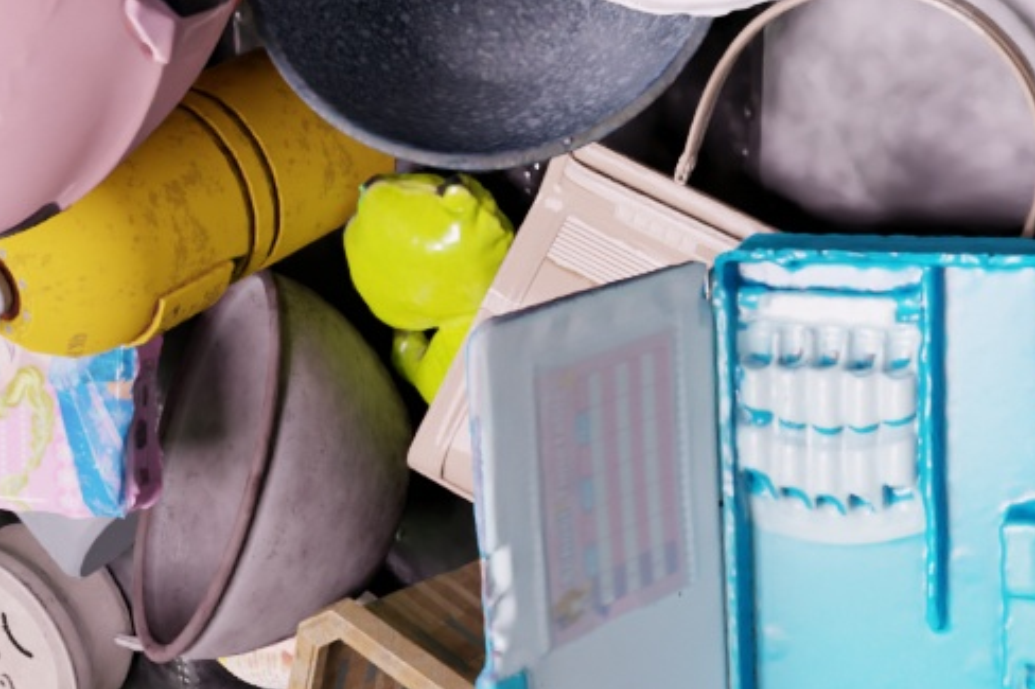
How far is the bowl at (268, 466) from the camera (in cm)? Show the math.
Opposite edges: (288, 279), (196, 661)
True span: about 14.1 cm
Span in the image = sqrt((288 - 196)^2 + (661 - 279)^2) = 393 px
Focal length: about 1950 px
Distance = focal length * true span / span in the image = 1950 * 14.1 / 393 = 70.0 cm
